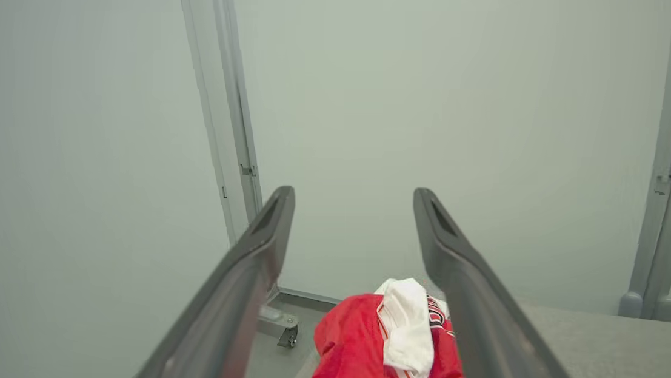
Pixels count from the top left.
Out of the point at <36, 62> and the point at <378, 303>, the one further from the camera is the point at <36, 62>.
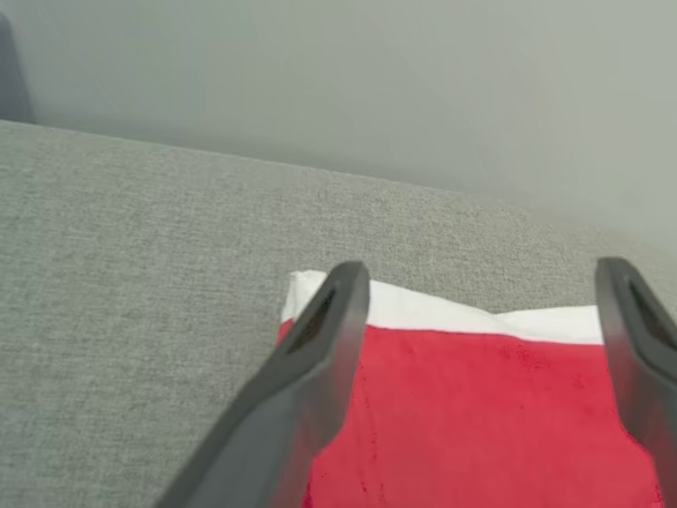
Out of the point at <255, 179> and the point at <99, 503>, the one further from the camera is the point at <255, 179>.
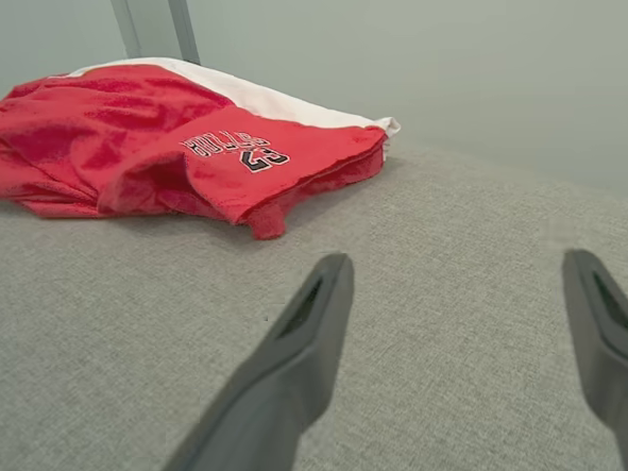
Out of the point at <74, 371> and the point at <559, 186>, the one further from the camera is the point at <559, 186>.
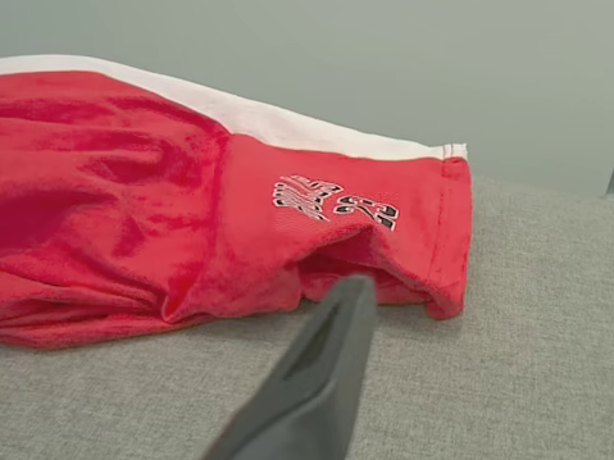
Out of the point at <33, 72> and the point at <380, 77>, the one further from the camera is the point at <380, 77>.
